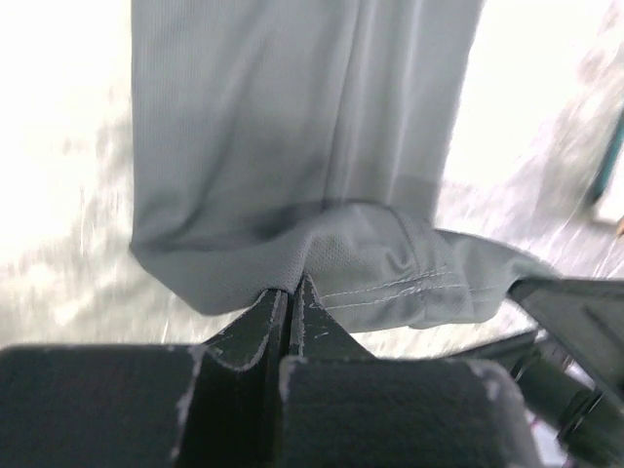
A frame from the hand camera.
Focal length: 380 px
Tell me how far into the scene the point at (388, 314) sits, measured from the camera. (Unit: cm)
17.6 centimetres

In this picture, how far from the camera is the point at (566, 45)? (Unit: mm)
301 millimetres

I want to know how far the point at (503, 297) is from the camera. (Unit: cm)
20.3 centimetres

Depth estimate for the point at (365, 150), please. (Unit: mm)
239 millimetres

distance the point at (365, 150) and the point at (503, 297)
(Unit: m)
0.117 metres

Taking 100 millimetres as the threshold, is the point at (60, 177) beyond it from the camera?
Yes

